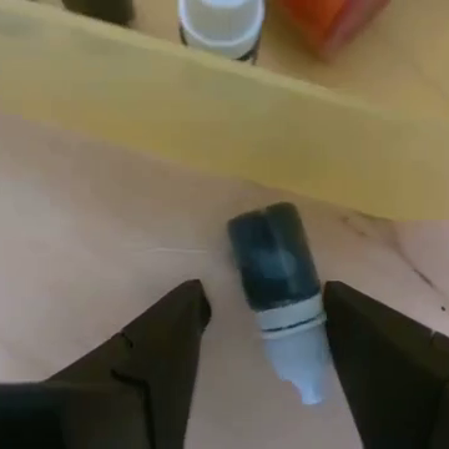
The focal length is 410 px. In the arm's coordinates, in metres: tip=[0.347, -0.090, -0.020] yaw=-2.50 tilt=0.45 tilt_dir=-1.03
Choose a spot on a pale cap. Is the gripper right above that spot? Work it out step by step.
Pale cap: at (296, 337)
Spot straight below the gripper: (262, 296)
Offset right in the picture ≈ 0.005 m
Offset up in the picture ≈ -0.009 m
Picture right, in the arm's axes = (cos(yaw), sin(yaw)) = (cos(-2.50), sin(-2.50)) = (-0.801, -0.598)
Picture up, in the arm's axes = (-sin(yaw), cos(yaw)) = (0.598, -0.801)
Move = offset right × picture right + offset up × picture up = 0.005 × (-0.801, -0.598) + (-0.009) × (0.598, -0.801) = (-0.009, 0.004) m
Goal = tip + move = (0.347, -0.090) + (-0.009, 0.004) = (0.338, -0.086) m
Distance to move = √((-0.009)² + 0.004²) = 0.010 m
Lined up (within 0.02 m)? 0.010 < 0.02, so yes
